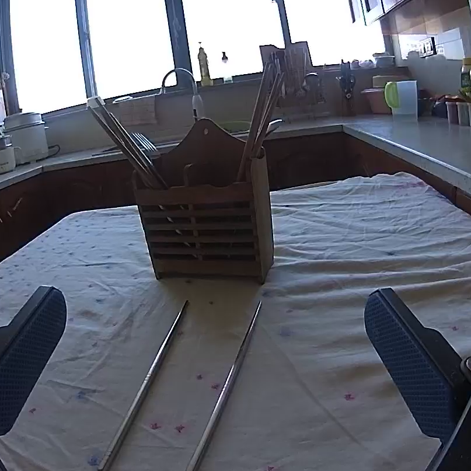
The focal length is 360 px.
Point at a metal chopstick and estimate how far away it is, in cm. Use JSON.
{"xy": [239, 359], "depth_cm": 26.7}
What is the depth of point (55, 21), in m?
2.22
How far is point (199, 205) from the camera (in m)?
0.40
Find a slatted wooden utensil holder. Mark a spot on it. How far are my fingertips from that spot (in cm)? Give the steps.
Where the fingertips would meet: pixel (216, 284), depth: about 12.9 cm
Slatted wooden utensil holder: pixel (210, 225), depth: about 39.8 cm
Forward = object depth - fingertip depth = 39.8 - 12.9 = 26.9 cm
Right of the fingertips: about -0.4 cm
Down from the fingertips: about 0.8 cm
Distance = sqrt(forward^2 + right^2 + down^2) = sqrt(26.9^2 + (-0.4)^2 + 0.8^2) = 26.9 cm
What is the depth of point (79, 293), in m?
0.42
